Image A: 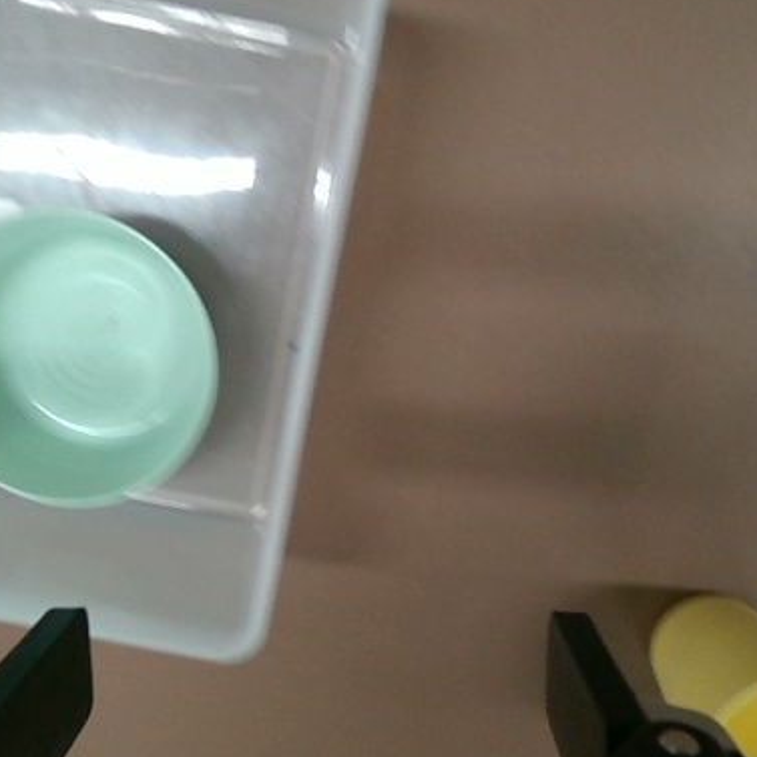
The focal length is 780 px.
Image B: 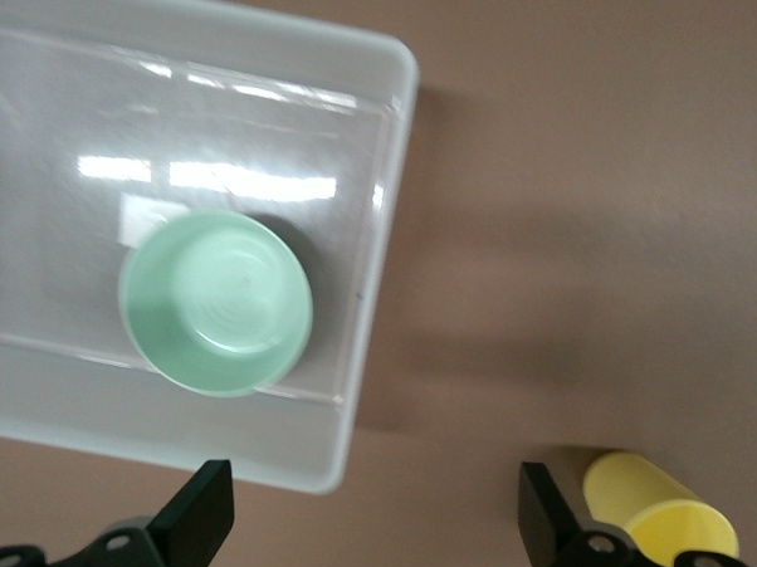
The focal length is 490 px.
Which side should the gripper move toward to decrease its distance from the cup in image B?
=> Left
